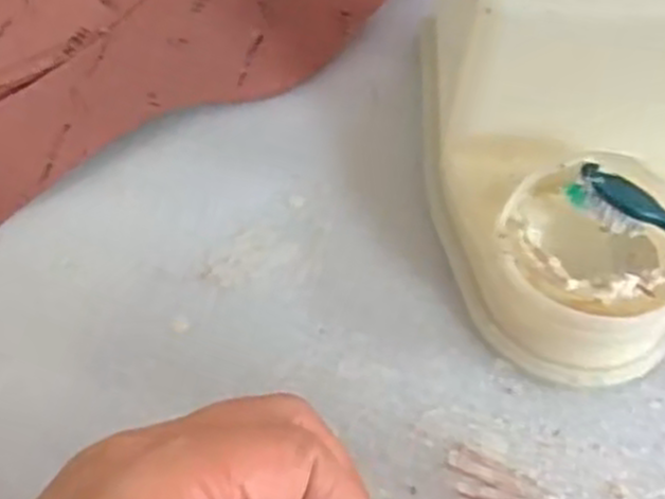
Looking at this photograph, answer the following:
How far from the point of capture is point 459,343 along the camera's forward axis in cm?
34.3

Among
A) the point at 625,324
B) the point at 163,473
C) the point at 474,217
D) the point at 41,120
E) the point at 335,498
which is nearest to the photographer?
the point at 163,473

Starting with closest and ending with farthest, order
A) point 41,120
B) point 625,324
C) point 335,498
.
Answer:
point 335,498 < point 625,324 < point 41,120

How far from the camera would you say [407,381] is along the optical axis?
0.333 metres

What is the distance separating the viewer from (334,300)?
13.82 inches

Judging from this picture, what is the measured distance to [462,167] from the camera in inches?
13.82

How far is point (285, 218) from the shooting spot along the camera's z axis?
0.373 meters

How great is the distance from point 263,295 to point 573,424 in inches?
5.04

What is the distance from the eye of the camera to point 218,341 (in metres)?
0.338

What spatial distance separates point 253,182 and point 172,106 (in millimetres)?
62

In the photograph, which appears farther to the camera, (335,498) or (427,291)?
(427,291)

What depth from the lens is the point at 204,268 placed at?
35.7 cm

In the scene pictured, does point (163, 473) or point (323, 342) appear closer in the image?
point (163, 473)

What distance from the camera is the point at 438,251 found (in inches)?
14.32

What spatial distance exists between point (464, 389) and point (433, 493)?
0.043m

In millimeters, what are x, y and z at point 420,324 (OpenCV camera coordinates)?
(34, 30, 345)

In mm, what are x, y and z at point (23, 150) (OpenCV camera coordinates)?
(-154, -49, 398)

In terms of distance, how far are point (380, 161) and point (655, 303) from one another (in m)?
0.133

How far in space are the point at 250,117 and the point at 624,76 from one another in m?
0.169

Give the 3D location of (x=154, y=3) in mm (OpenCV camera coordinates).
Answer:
(-92, -127, 419)

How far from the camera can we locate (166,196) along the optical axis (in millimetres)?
381

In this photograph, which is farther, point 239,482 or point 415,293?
point 415,293

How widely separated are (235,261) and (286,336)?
0.138 feet
